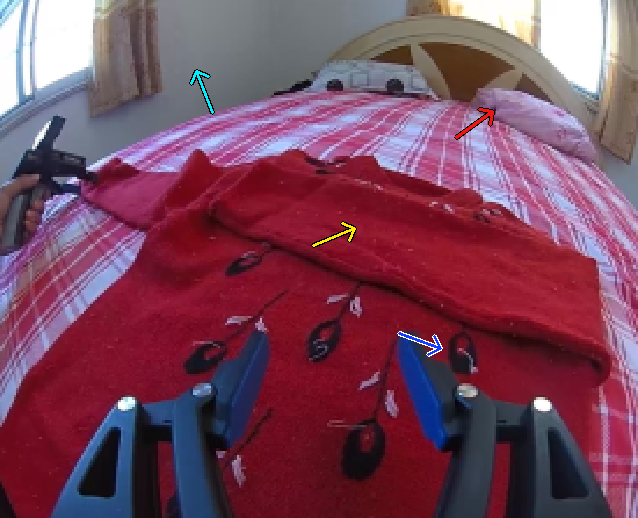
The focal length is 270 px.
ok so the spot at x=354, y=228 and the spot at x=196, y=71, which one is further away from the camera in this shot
The spot at x=196, y=71.

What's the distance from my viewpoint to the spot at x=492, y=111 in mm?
875 mm.

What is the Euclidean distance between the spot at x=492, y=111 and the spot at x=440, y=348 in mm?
1218 mm.

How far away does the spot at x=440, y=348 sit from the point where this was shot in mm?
140 mm.

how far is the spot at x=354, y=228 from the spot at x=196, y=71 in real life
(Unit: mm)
1757 mm.

